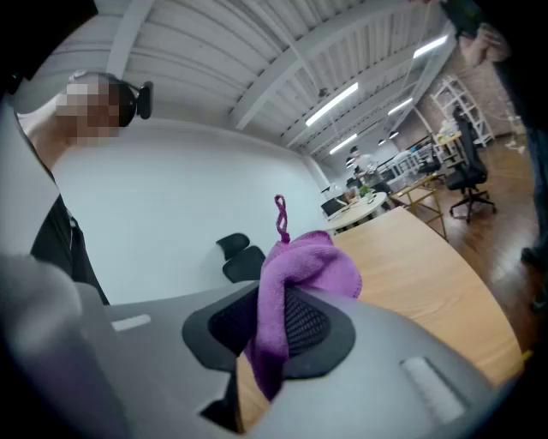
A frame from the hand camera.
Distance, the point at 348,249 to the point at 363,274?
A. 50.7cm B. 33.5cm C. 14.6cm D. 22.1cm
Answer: B.
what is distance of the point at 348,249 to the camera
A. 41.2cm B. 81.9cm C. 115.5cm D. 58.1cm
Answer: B.
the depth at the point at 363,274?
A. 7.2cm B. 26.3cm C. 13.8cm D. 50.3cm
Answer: D.
